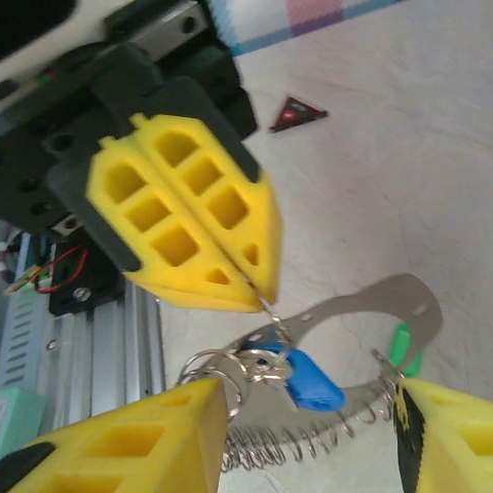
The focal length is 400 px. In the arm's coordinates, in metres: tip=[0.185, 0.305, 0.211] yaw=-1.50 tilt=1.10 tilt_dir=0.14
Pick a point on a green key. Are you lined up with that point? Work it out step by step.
Green key: pixel (403, 349)
Where the gripper would land, going straight down: (354, 492)
Error right in the image ~ 0.043 m
Error up in the image ~ 0.090 m
Image right, in the arm's axes = (cos(yaw), sin(yaw)) = (cos(-1.50), sin(-1.50)) = (0.071, -0.997)
Image up, in the arm's axes = (-sin(yaw), cos(yaw)) = (0.997, 0.071)
Move = error right * image right + error up * image up = 0.043 * (0.071, -0.997) + 0.090 * (0.997, 0.071) = (0.093, -0.036) m
Goal = tip + move = (0.185, 0.305) + (0.093, -0.036) = (0.278, 0.269) m
Length of the move = sqrt(0.093**2 + (-0.036)**2) = 0.100 m
Lined up (within 0.02 m)? 0.100 >= 0.02, so no
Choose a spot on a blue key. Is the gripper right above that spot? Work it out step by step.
Blue key: pixel (310, 378)
Where the gripper would land, going straight down: (354, 492)
Error right in the image ~ -0.004 m
Error up in the image ~ 0.016 m
Image right, in the arm's axes = (cos(yaw), sin(yaw)) = (cos(-1.50), sin(-1.50)) = (0.071, -0.997)
Image up, in the arm's axes = (-sin(yaw), cos(yaw)) = (0.997, 0.071)
Move = error right * image right + error up * image up = -0.004 * (0.071, -0.997) + 0.016 * (0.997, 0.071) = (0.016, 0.005) m
Goal = tip + move = (0.185, 0.305) + (0.016, 0.005) = (0.201, 0.310) m
Length of the move = sqrt(0.016**2 + 0.005**2) = 0.017 m
Lined up (within 0.02 m)? 0.017 < 0.02, so yes
